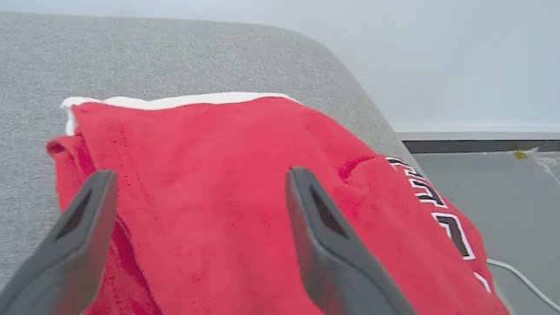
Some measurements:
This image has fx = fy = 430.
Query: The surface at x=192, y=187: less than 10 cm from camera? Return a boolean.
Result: false
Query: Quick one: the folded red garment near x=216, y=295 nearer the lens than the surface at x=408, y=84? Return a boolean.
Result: true
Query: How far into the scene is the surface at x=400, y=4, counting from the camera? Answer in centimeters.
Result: 64.6 cm
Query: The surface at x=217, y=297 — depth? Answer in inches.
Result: 5.4 in
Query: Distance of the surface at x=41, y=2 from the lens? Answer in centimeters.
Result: 47.7 cm
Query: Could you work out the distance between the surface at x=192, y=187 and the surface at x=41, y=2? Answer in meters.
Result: 0.444 m
